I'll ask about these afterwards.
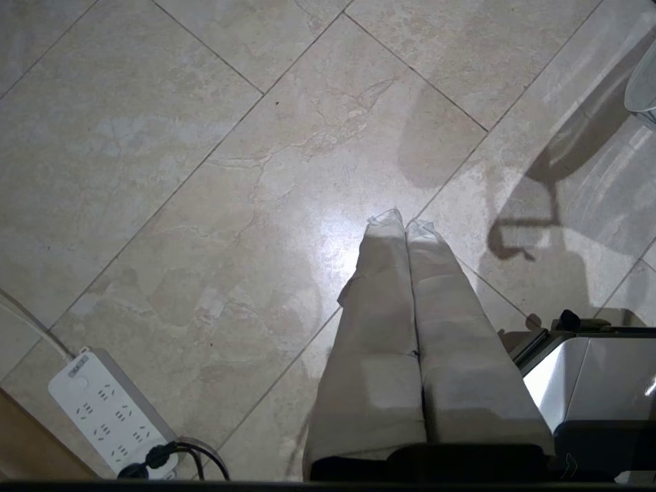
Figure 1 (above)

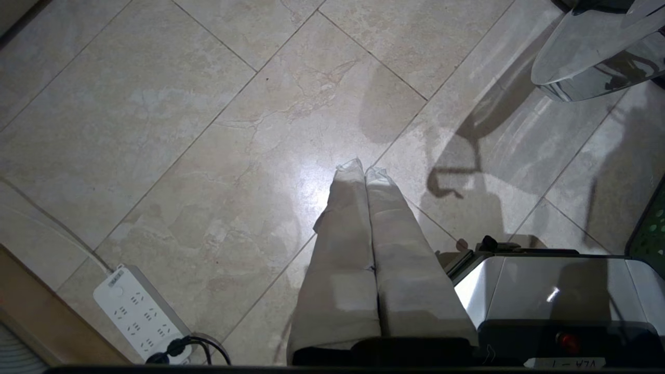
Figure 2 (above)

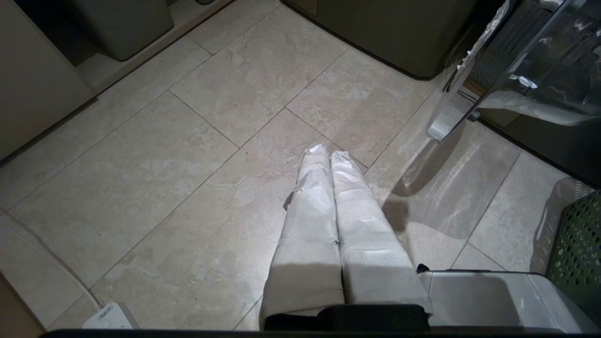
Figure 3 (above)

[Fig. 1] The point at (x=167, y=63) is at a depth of thirty-one inches.
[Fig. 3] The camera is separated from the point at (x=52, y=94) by thirty-four inches.
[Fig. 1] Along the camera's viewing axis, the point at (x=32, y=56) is thirty-two inches out.
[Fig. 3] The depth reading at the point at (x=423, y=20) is thirty-four inches.
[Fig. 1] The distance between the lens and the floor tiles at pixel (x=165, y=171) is thirty inches.
